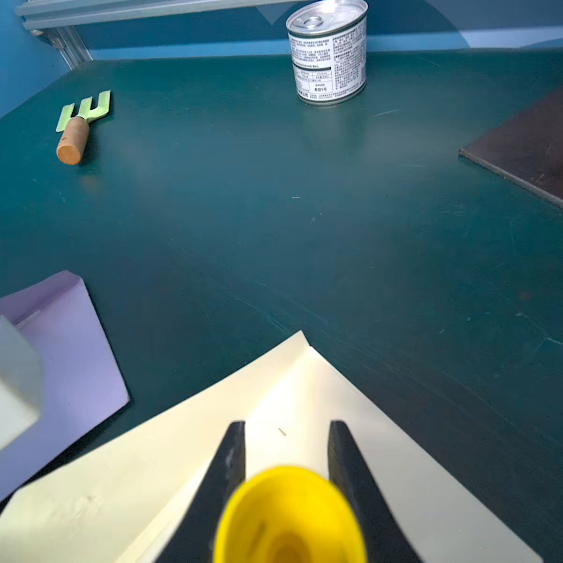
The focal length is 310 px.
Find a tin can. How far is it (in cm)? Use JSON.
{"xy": [330, 52], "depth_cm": 30.6}
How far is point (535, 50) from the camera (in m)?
0.329
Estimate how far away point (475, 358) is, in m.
0.159
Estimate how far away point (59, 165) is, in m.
0.371
